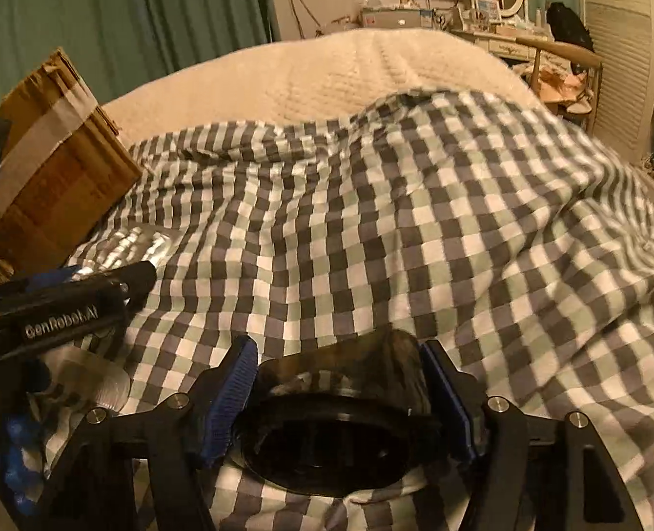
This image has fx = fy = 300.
Straight-line distance, the cream quilted bed located at 338,79 to the dark translucent cup located at 343,411? (Unit: centimeters) Answer in a sentence. The distance of the cream quilted bed located at 338,79 from the dark translucent cup located at 343,411 is about 27.4 centimetres.
What's the camera depth reading for pixel 384,428? (Unit: centimeters) Tell me briefly. Measured from the camera, pixel 384,428 is 7.6 centimetres away.
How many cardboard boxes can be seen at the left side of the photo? One box
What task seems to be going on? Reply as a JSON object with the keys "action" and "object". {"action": "gripping or handling", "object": "dark, glossy, see-through container"}
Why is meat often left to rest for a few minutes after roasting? Resting helps the meat hold on to its juices when it is sliced.
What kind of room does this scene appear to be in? A bedroom
is the spot located at 138,245 further away than 8.6 centimetres from cam
(yes/no) yes
how far between the spot located at 138,245 and pixel 418,50
(Unit: centimeters) Answer in a sentence. Measured point to point, the spot located at 138,245 and pixel 418,50 are 30.3 centimetres apart.
